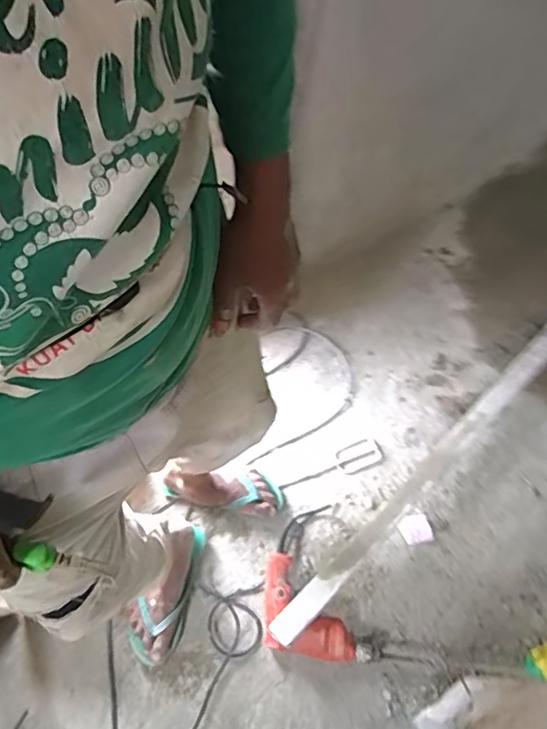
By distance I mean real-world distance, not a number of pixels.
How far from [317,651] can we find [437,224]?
1.117 m

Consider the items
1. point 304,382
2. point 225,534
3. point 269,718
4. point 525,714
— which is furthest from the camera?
point 304,382

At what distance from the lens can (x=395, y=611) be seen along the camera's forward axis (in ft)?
3.629

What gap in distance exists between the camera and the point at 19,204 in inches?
8.53

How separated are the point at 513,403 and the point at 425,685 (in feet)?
2.055

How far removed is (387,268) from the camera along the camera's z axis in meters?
1.502

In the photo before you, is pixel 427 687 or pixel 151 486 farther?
pixel 151 486

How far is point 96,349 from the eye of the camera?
0.956ft

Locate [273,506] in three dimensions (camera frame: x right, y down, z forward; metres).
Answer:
(0.001, 0.300, 1.196)

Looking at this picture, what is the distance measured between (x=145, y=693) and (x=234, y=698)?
171 mm

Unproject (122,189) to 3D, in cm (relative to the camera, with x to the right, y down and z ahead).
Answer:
(-6.2, -7.2, 23.3)

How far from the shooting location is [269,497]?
1.197 metres

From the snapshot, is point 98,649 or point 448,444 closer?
point 98,649

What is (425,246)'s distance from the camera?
153.6 centimetres

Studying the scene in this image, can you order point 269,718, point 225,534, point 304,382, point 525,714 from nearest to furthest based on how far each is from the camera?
point 525,714 < point 269,718 < point 225,534 < point 304,382

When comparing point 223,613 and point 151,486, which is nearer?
point 223,613

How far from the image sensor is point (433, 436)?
4.147 feet

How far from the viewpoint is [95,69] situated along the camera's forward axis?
18.7 cm

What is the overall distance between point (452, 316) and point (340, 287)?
0.291 m

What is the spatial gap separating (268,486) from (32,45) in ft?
3.622

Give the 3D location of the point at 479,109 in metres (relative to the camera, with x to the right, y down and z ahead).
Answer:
(0.612, -0.760, 1.688)

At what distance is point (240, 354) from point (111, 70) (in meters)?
0.479

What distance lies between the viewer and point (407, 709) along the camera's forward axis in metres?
1.023
